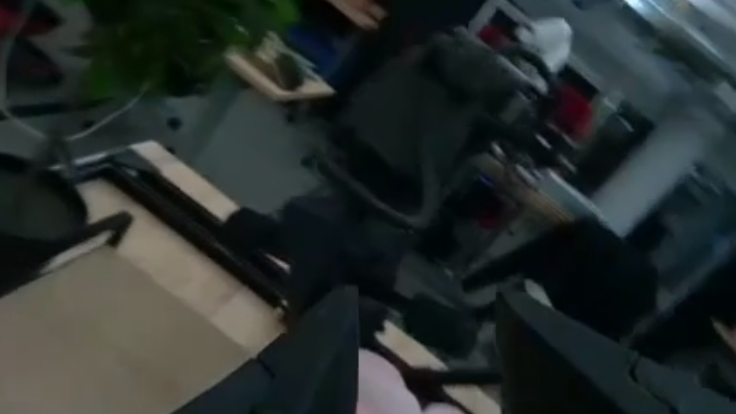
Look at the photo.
Input: Which object has the greater depth, the spot at (633,47) or the spot at (148,83)? Use a full sentence.
Output: Between the spot at (148,83) and the spot at (633,47), the one that lies farther from the camera is the spot at (633,47).
Input: Compare the depth of the spot at (597,316) and the spot at (237,263). Which is farther? Use a full sentence.
Output: Of the pair the spot at (597,316) and the spot at (237,263), the one farther out is the spot at (597,316).
Input: From the camera's point of view, how much farther is the spot at (198,0) than the spot at (7,347)? Use cm. Use a full sentence.
Output: Depth-wise, the spot at (198,0) exceeds the spot at (7,347) by 7.1 cm.
Input: What is the distance between the camera and the spot at (462,85)? Use cm. Use a full sentence.
Output: The spot at (462,85) lies at roughly 31.2 cm from the camera.
Input: Give an estimate of the distance between the spot at (597,316) and the spot at (198,0). Use cm. Use a full sentence.
Output: The distance separating the spot at (597,316) and the spot at (198,0) is roughly 223.9 cm.
